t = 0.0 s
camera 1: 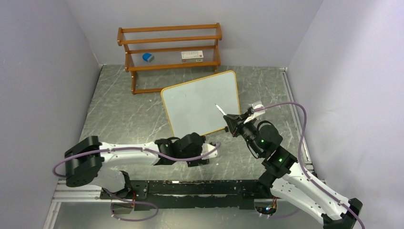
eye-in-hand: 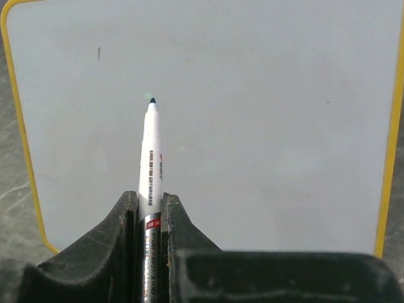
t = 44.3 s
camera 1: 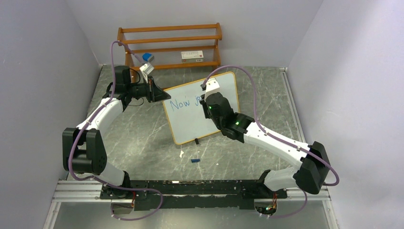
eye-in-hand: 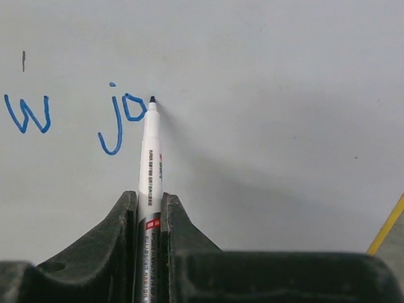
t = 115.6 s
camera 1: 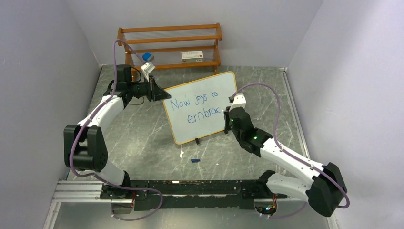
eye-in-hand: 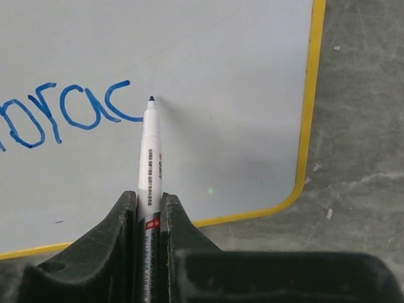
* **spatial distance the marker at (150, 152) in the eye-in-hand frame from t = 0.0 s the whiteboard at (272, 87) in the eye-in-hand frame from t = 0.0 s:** 168 mm
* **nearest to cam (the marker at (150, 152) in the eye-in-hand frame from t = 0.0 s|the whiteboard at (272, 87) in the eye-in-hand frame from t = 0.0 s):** the marker
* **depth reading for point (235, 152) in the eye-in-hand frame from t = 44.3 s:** 219 mm
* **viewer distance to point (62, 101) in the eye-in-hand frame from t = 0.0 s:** 338 mm
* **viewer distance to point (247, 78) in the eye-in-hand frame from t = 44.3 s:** 192 mm
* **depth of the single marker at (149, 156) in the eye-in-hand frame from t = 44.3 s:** 152 mm
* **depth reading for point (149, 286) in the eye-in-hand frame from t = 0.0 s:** 106 mm
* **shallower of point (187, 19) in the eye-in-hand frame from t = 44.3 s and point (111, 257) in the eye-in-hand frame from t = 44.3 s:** point (111, 257) in the eye-in-hand frame from t = 44.3 s
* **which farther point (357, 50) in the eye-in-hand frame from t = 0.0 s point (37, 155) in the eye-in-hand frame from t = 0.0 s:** point (37, 155) in the eye-in-hand frame from t = 0.0 s
